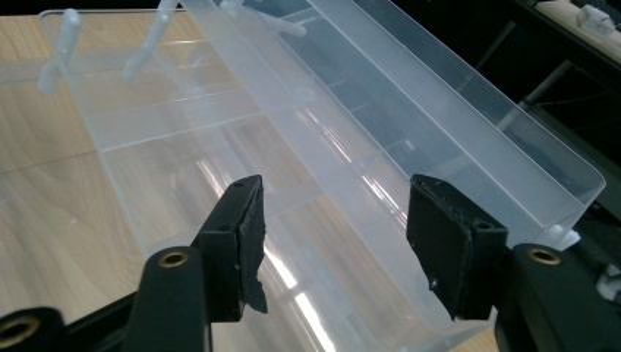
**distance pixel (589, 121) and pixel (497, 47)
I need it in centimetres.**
56.0 cm

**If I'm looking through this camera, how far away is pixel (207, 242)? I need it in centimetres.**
7.0 cm

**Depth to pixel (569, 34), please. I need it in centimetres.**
77.8 cm

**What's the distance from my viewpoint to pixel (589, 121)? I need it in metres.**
1.395 m

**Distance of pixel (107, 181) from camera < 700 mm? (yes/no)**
yes

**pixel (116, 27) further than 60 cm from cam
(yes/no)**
no

